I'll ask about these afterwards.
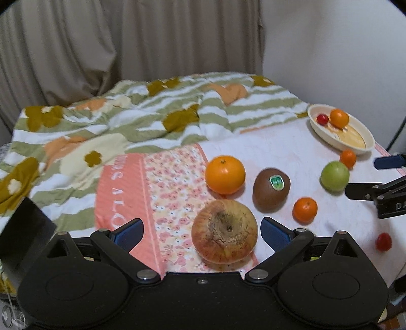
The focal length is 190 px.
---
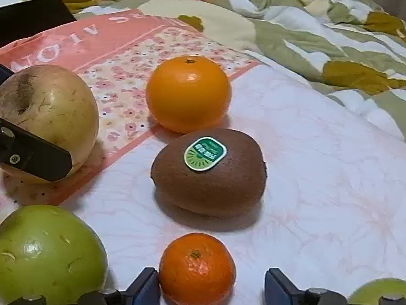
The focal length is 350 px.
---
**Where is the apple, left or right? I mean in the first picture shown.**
right

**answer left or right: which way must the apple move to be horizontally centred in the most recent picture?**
right

